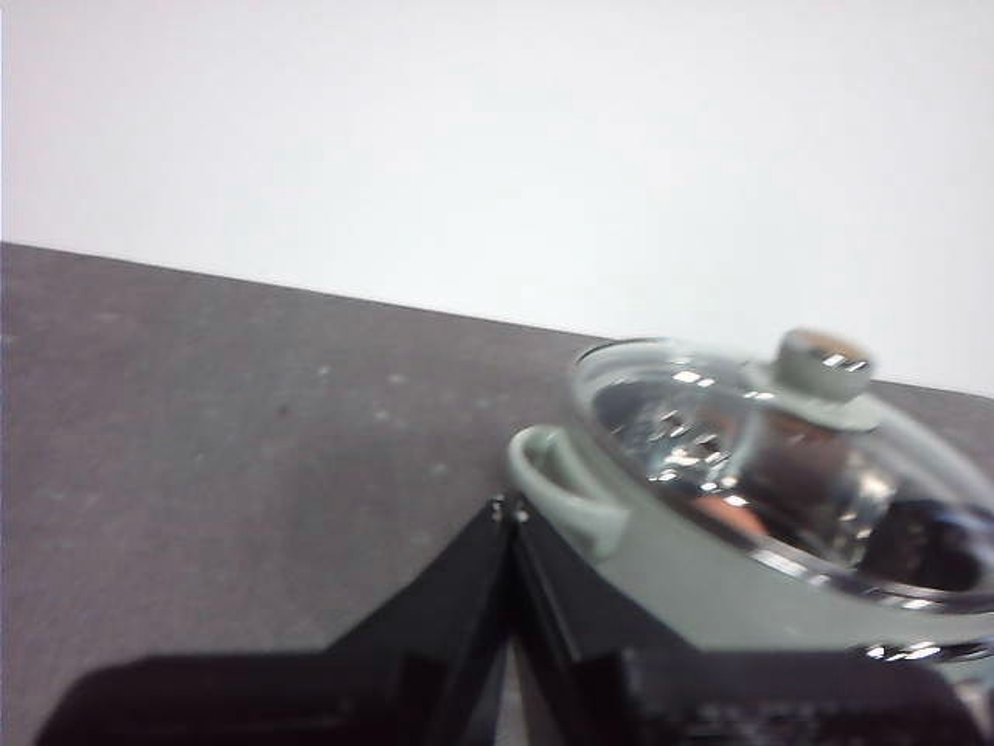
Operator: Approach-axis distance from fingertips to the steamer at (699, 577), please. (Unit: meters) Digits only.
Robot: 0.127
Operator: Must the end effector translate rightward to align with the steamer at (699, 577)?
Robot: Yep
